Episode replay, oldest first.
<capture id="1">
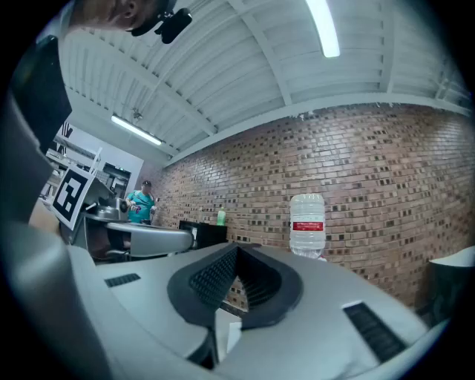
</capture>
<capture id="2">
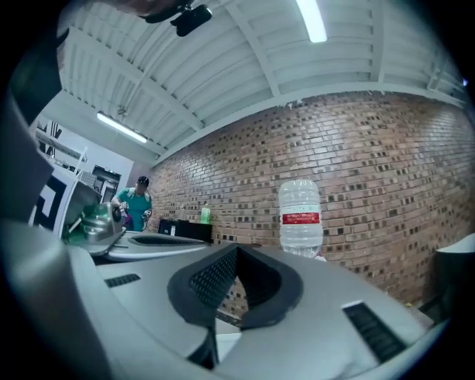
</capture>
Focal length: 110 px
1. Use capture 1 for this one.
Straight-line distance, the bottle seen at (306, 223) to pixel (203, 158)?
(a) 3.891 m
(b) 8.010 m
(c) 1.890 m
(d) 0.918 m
c
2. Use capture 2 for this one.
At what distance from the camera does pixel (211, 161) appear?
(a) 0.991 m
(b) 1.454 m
b
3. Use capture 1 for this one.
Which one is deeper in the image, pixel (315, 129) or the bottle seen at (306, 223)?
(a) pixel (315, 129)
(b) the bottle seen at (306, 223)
a
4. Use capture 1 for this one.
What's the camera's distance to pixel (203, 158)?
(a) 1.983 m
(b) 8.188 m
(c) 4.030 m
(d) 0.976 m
a
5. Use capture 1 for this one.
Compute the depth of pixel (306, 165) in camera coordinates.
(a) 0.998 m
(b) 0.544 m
a
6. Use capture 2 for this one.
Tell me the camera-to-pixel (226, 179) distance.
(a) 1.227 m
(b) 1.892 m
a
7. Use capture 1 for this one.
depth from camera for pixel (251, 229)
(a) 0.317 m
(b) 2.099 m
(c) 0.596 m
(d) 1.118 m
d
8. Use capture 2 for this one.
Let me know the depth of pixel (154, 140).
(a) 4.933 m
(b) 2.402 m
b
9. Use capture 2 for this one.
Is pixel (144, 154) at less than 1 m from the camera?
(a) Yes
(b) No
b
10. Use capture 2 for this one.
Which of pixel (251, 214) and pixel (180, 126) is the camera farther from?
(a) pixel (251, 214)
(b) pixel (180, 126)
b
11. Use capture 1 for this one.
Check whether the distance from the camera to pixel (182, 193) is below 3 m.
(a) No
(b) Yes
b
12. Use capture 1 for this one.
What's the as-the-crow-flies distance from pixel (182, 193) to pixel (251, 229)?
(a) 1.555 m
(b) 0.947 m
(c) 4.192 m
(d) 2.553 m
a
